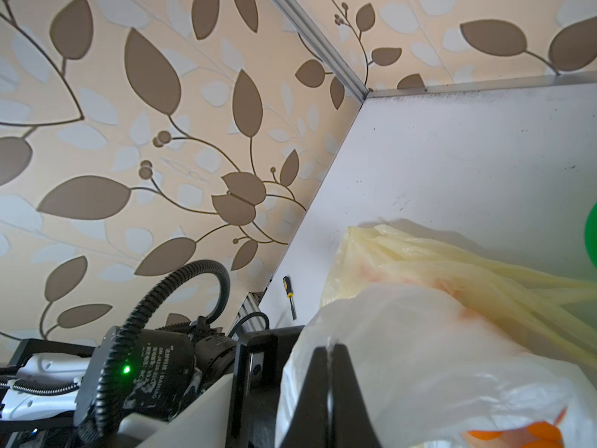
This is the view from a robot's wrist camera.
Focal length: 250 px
| camera range to point [588, 118] | 316 millimetres |
| point [69, 159]-the black motor seen at [147, 368] closer to camera | the black motor seen at [147, 368] |
| Euclidean distance the black motor seen at [147, 368] to point [438, 22] | 635 millimetres |
| straight-line distance point [113, 28] to point [186, 161] | 270 millimetres |
| point [438, 22] distance to camera | 437 millimetres |
| point [327, 199] behind point [430, 52] (depth) | 227 millimetres |
